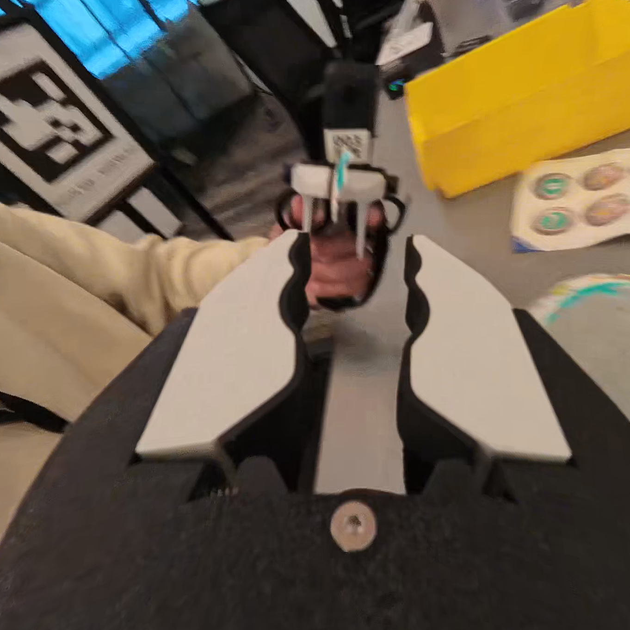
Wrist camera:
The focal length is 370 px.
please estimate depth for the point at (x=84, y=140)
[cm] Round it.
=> 68 centimeters
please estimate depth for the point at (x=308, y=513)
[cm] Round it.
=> 5 centimeters
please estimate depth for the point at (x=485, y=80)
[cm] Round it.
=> 52 centimeters
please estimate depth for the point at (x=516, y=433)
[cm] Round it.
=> 6 centimeters
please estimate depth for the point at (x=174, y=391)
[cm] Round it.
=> 8 centimeters
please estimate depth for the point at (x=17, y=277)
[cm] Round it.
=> 39 centimeters
